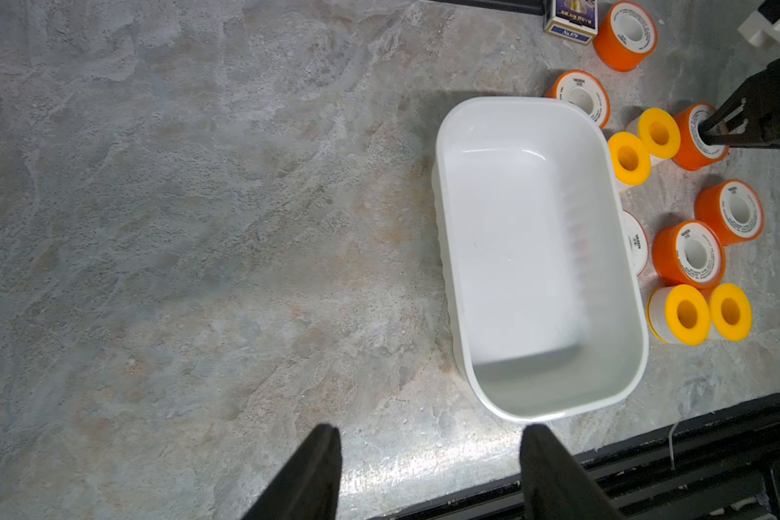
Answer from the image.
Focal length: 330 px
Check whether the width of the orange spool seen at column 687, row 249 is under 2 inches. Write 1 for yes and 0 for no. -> 0
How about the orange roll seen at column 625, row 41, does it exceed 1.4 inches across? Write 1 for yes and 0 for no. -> 1
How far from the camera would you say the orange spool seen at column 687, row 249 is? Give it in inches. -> Roughly 14.6 inches.
